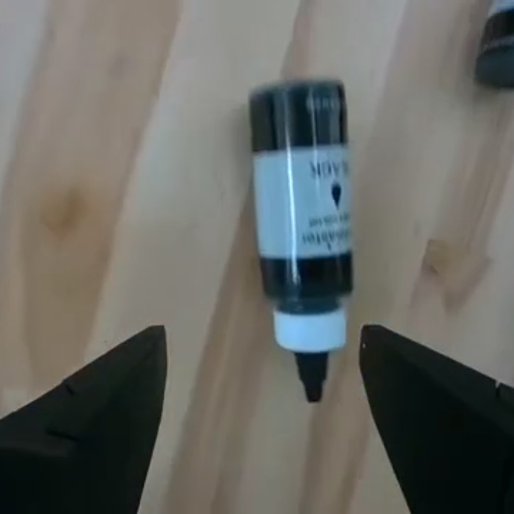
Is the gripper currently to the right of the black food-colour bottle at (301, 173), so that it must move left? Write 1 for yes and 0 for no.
0
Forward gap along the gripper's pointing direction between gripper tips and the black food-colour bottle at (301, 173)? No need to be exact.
approximately 6 cm
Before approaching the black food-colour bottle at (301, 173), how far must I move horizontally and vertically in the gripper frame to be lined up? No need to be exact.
right 2 cm; up 3 cm
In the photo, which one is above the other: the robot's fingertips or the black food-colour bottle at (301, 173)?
the black food-colour bottle at (301, 173)
